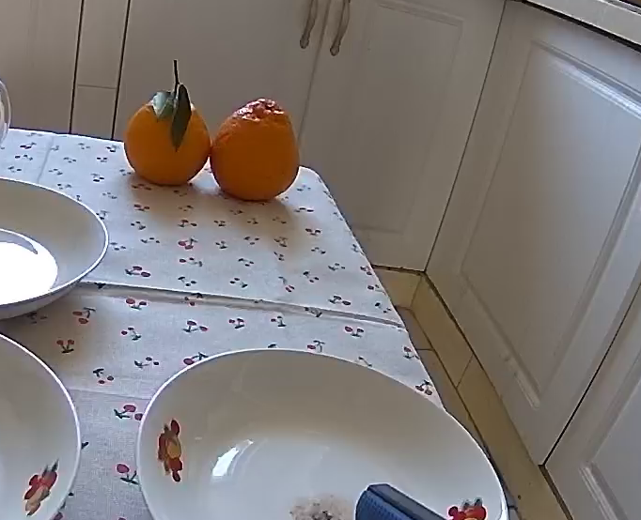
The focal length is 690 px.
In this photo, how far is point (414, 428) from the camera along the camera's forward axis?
372 mm

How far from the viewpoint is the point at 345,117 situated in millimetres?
1434

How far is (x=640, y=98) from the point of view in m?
0.984

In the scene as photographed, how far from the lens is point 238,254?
1.781 feet

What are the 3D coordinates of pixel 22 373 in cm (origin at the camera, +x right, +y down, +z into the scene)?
(-14.1, 5.4, 31.0)

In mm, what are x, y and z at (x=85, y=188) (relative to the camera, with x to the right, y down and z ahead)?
(-200, -64, 580)

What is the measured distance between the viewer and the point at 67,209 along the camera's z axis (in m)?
0.475

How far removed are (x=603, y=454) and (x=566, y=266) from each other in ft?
1.043

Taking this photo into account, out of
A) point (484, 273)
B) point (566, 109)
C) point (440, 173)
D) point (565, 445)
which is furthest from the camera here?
point (440, 173)

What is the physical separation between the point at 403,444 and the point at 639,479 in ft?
2.363

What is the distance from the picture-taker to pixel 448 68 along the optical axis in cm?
143.0

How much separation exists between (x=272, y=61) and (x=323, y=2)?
0.518 feet

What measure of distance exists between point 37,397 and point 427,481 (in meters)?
0.203

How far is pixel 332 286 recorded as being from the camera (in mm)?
542

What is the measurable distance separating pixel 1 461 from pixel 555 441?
1007mm

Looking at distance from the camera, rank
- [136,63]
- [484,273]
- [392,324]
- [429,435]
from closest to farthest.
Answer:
1. [429,435]
2. [392,324]
3. [136,63]
4. [484,273]

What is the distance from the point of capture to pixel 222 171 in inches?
24.70

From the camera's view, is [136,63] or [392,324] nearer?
[392,324]

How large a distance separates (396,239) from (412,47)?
1.452 ft

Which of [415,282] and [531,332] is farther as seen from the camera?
[415,282]

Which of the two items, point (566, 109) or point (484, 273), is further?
point (484, 273)

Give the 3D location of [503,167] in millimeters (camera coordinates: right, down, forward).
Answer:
(374, -187, 1378)

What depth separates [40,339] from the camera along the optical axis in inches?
14.99
